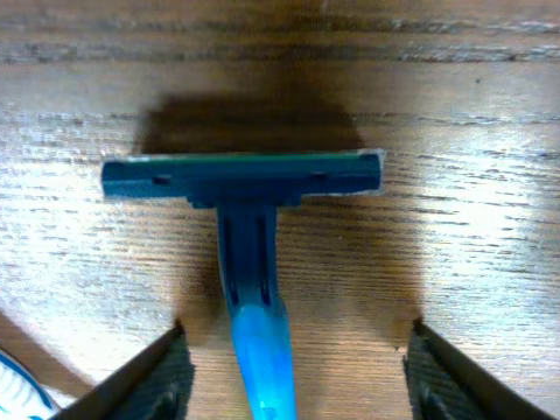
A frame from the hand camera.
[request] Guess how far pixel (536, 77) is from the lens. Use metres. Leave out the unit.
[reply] 0.054
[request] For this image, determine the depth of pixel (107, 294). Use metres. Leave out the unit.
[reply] 0.089
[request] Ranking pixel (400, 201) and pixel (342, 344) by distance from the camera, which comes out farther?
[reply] pixel (342, 344)
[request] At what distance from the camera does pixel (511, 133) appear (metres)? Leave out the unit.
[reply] 0.060
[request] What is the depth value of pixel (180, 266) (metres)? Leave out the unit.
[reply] 0.082
